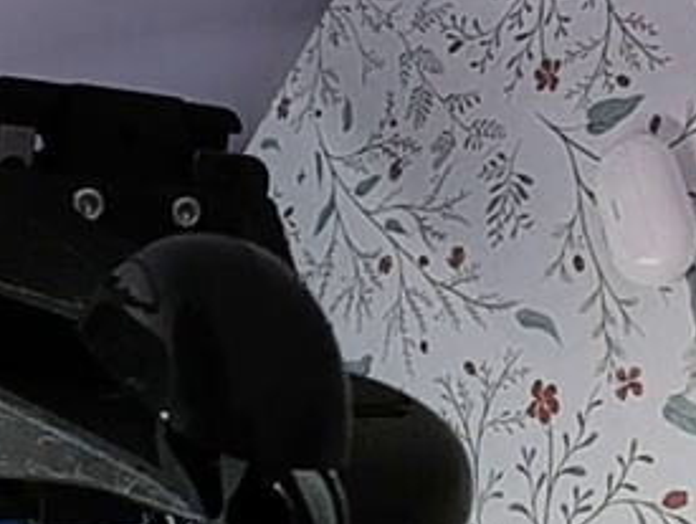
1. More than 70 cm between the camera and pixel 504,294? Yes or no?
No
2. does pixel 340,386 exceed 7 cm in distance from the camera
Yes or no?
Yes
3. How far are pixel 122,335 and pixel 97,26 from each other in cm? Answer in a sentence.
The distance separating pixel 122,335 and pixel 97,26 is roughly 58.7 cm.
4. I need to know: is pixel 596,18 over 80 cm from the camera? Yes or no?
No
